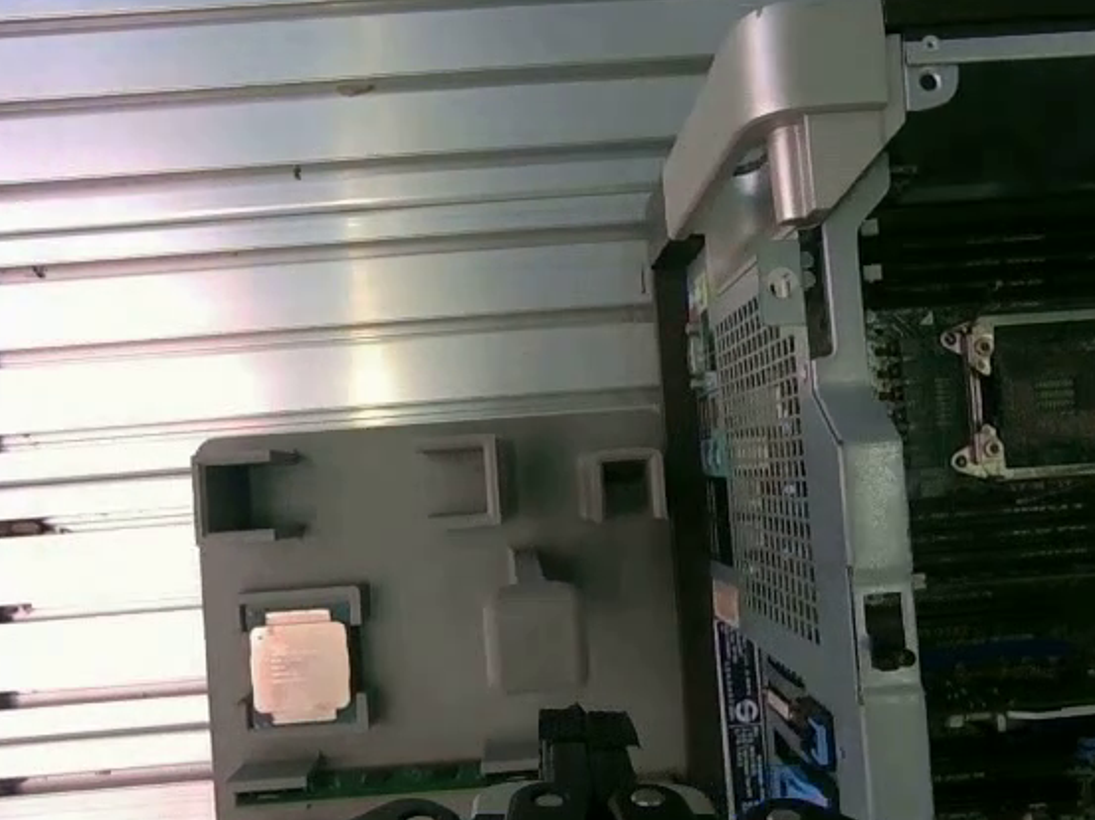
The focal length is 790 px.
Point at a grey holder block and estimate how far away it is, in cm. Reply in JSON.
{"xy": [620, 482], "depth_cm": 35.3}
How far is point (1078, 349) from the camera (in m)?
0.36
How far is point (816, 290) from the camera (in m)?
0.22
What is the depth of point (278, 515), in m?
0.36
